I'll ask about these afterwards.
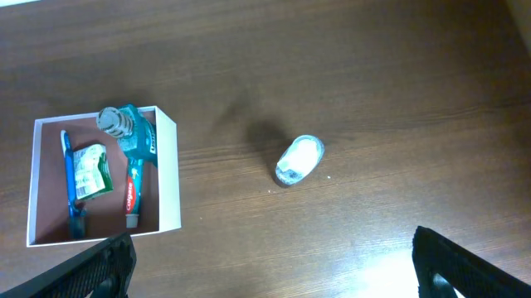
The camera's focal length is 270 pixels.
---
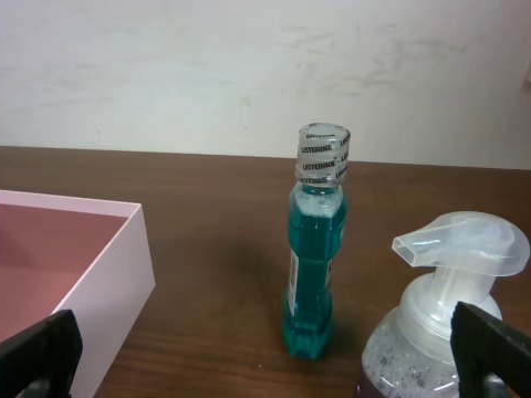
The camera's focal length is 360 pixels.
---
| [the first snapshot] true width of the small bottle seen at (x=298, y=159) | 4.3cm |
